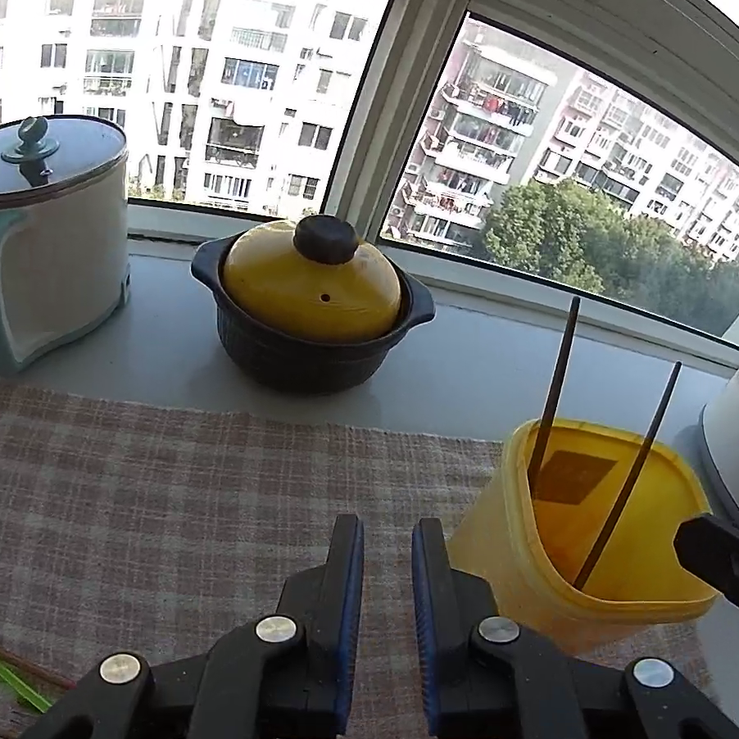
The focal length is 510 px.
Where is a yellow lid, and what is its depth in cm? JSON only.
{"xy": [306, 277], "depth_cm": 35.5}
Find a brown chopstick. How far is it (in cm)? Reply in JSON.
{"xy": [38, 668], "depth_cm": 20.5}
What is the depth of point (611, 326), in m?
0.655
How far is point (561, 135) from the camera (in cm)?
48.0
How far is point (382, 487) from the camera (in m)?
0.374
